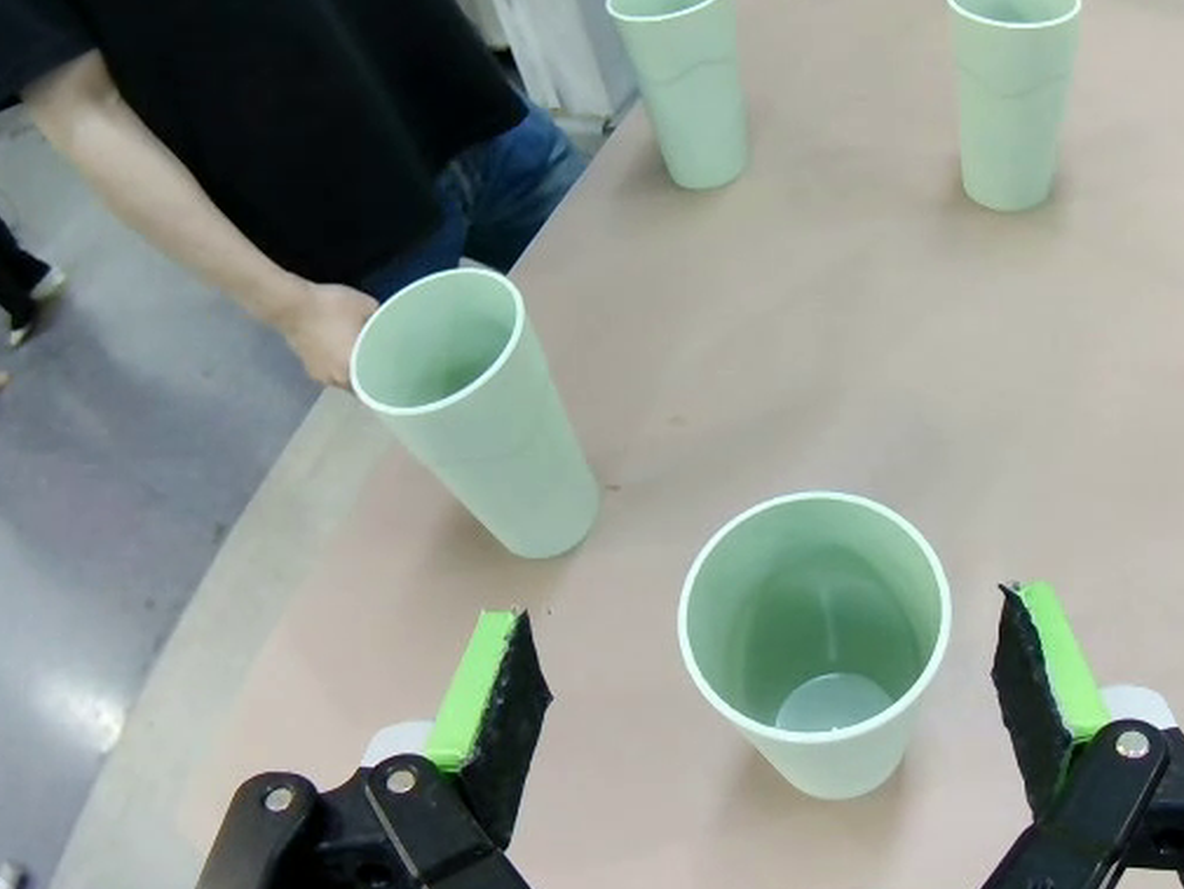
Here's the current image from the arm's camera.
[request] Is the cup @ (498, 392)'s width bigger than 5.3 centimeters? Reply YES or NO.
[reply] YES
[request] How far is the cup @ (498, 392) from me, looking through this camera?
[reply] 36.7 centimeters
